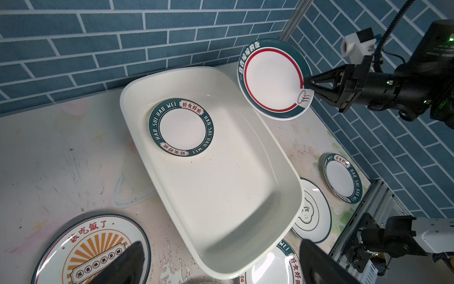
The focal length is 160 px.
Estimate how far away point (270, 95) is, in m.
0.345
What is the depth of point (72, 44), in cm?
33.6
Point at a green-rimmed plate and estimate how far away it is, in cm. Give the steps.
Pixel: (273, 67)
Edge pixels: (254, 41), (296, 116)
Size in the image = √((296 − 254)² + (116 − 41)²) = 86 px
Physical size ≈ 17.3 cm
Depth = focal length × physical size / size in the image = 160 × 17.3 / 86 = 32.2 cm
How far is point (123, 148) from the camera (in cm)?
40.1
